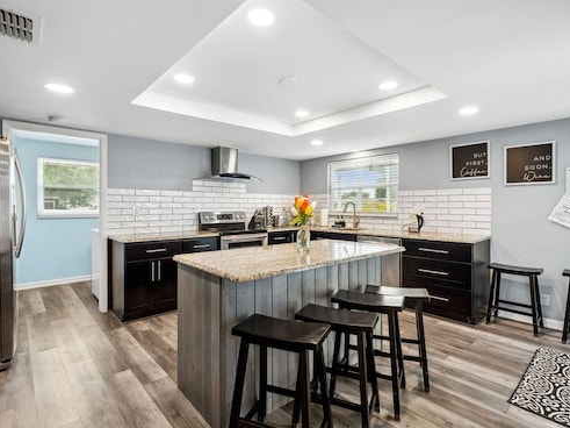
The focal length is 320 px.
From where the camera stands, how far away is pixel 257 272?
1.65 metres

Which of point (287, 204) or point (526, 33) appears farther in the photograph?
point (287, 204)

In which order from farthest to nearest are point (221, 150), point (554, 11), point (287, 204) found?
point (287, 204) > point (221, 150) > point (554, 11)

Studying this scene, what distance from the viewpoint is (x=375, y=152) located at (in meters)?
4.76

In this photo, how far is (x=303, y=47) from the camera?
207 cm

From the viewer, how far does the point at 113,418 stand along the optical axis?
6.35 feet

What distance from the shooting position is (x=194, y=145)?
15.0 feet

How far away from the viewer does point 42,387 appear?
2256mm

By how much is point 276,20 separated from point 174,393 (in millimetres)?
2430

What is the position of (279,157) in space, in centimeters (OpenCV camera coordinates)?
(-10, -102, 569)

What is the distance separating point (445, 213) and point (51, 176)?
19.2 feet

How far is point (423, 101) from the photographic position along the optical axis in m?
2.71

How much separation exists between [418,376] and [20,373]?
2.98m

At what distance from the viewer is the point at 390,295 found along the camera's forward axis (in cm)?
213

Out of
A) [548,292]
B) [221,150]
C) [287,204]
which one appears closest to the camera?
[548,292]

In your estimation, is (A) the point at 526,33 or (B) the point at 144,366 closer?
(A) the point at 526,33

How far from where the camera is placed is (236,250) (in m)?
2.45

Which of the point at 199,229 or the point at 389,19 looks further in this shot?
the point at 199,229

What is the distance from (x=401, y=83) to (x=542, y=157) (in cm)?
191

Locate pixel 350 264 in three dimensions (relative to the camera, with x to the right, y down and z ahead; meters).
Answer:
(0.53, 0.41, 2.56)

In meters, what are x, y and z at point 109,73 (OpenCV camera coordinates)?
(-1.17, -0.94, 2.14)

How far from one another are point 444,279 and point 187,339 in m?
2.77

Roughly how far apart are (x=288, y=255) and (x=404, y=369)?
128cm
